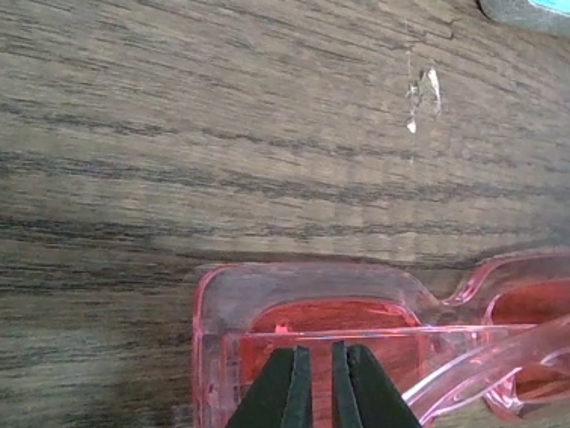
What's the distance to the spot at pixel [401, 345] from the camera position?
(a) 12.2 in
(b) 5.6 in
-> (b)
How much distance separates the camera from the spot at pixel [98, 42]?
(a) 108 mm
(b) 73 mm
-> (a)
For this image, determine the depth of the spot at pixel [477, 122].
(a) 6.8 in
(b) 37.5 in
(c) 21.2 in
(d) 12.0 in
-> (a)
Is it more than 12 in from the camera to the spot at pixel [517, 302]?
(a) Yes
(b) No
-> (b)
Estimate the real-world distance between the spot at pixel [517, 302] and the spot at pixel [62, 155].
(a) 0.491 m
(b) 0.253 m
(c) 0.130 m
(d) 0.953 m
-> (c)
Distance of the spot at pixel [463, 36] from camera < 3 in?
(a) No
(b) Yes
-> (a)
